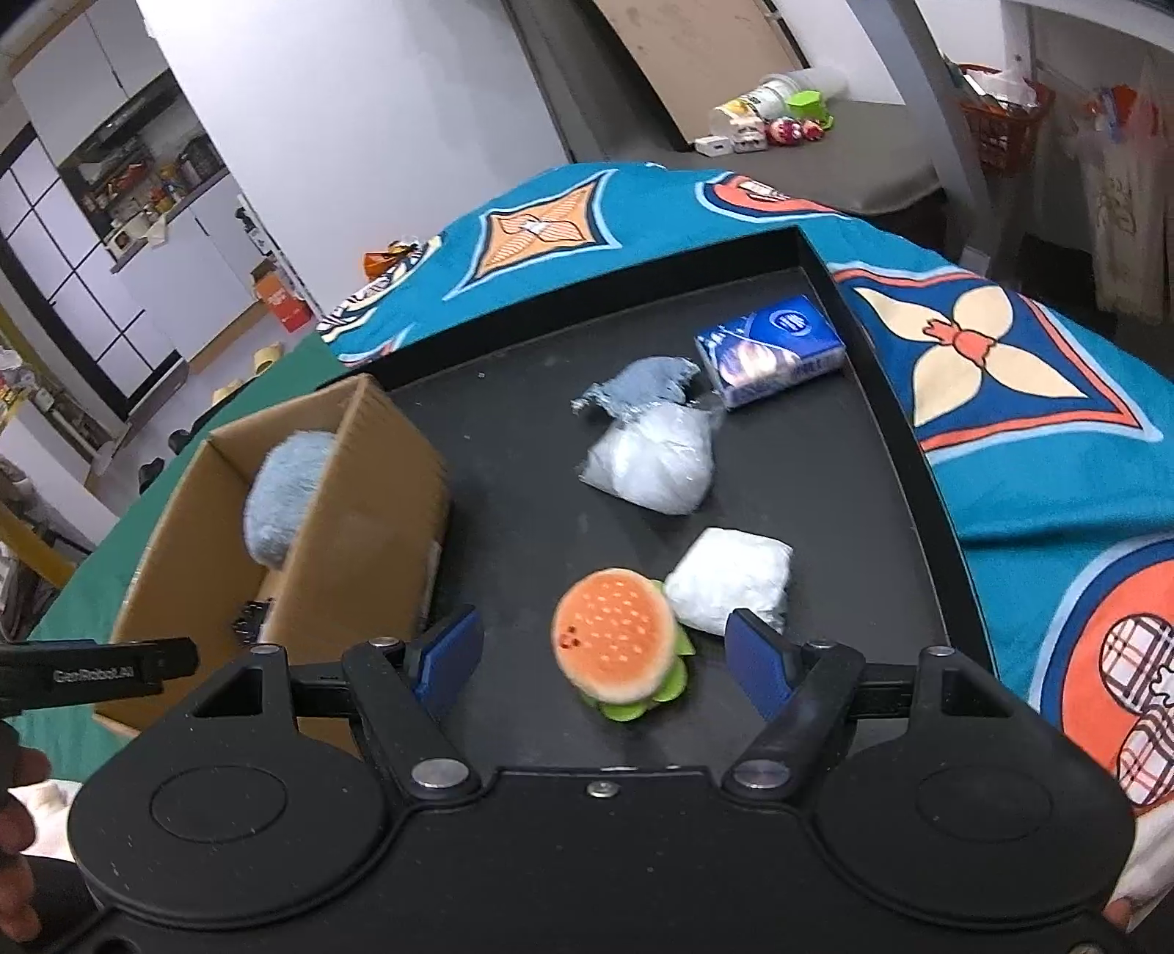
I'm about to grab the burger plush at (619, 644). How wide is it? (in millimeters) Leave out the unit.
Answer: 47
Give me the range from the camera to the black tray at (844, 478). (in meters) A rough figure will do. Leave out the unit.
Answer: 0.24
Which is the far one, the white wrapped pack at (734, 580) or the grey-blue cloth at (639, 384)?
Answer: grey-blue cloth
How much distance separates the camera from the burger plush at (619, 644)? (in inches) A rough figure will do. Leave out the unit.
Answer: 8
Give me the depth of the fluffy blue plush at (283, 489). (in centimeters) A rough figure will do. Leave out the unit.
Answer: 24
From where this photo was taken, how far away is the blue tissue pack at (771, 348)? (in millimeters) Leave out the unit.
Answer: 268
